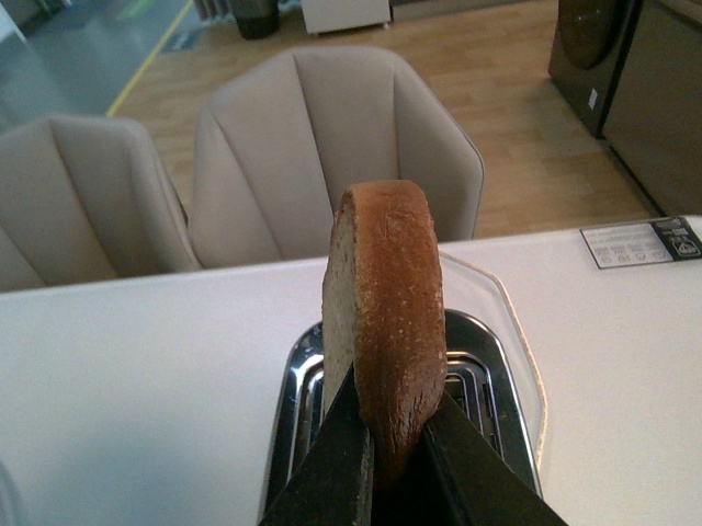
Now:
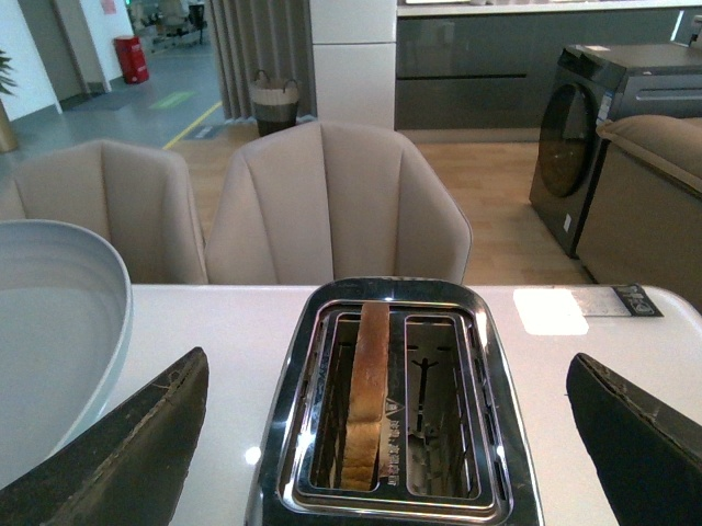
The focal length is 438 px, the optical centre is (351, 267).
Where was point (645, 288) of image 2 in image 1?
[689, 219]
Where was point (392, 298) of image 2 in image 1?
hidden
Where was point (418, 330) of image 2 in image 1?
hidden
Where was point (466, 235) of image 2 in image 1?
[477, 168]
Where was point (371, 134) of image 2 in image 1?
[354, 58]
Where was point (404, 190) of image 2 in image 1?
[401, 122]
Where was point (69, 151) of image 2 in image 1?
[15, 133]
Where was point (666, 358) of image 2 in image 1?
out of view
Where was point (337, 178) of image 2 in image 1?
[322, 118]
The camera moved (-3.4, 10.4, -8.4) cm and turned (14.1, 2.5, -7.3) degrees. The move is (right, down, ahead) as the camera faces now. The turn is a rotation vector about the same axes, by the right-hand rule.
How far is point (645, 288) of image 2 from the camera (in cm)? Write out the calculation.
Same point in image 1: (689, 219)
Lens distortion: small
With the camera's turn undone = (689, 219) rotated by (-14.1, -2.5, 7.3) degrees = (661, 369)
Disparity in y = 369 − 288 = 81 px
Pixels from centre = 369 − 267 = 102 px
Depth = (focal length × move down − pixels from centre × move ahead) / disparity = (438 × 10.4 − 102 × (-8.4)) / 81 = (4555.2 − (-856.8)) / 81 = 5412 / 81 = 66.8 cm
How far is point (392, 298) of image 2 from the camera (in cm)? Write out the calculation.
Same point in image 1: hidden, so can't triangulate
Estimated depth ≈ 35.4 cm
